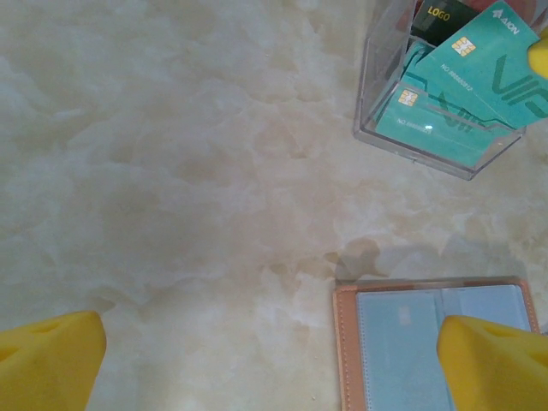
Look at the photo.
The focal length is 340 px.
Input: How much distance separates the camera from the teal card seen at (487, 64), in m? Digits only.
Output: 0.199
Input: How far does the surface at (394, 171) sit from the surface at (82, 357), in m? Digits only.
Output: 0.221
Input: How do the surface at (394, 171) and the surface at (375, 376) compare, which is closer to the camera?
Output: surface at (375, 376)
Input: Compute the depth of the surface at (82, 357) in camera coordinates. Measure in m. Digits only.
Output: 0.084
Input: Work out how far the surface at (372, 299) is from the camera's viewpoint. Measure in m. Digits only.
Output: 0.202
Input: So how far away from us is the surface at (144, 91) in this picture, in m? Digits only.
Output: 0.205
